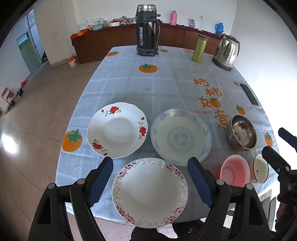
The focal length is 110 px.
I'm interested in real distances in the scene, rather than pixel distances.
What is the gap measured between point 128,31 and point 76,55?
1.611 meters

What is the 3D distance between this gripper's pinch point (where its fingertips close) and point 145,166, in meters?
0.153

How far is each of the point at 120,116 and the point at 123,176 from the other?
18.6 cm

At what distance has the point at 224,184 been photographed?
6.7 cm

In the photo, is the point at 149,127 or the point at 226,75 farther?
the point at 226,75

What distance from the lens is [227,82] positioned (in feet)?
1.607

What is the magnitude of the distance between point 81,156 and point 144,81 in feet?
1.208

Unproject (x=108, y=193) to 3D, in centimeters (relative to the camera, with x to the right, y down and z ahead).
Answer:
(-10.6, 16.8, 24.3)

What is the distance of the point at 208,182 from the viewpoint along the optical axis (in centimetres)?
7.3

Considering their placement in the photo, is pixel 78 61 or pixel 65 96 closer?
pixel 65 96

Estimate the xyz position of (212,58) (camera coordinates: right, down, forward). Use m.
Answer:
(0.444, -0.490, 0.603)

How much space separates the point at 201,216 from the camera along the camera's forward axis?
0.683 feet

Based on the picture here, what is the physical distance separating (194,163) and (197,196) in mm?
218

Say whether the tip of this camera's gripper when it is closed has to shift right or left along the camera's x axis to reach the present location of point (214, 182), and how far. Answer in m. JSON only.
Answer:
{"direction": "right", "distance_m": 0.051}

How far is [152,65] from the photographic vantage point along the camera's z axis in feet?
1.693

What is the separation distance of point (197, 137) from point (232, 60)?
0.649 meters

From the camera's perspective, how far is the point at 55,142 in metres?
1.157

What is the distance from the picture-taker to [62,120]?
1334 millimetres

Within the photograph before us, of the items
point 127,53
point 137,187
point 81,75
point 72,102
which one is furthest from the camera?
point 81,75

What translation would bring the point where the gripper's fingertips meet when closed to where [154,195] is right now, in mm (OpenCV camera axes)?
(11, 132, 114)

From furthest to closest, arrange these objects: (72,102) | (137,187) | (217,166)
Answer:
(72,102) → (217,166) → (137,187)

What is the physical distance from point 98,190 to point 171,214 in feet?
0.721

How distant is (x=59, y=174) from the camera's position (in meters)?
0.252

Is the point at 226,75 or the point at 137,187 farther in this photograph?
the point at 226,75

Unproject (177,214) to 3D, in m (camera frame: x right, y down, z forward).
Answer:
(0.064, 0.197, 0.197)

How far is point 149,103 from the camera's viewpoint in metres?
0.386

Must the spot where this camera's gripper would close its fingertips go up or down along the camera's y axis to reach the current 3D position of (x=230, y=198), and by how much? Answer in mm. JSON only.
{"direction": "down", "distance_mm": 19}
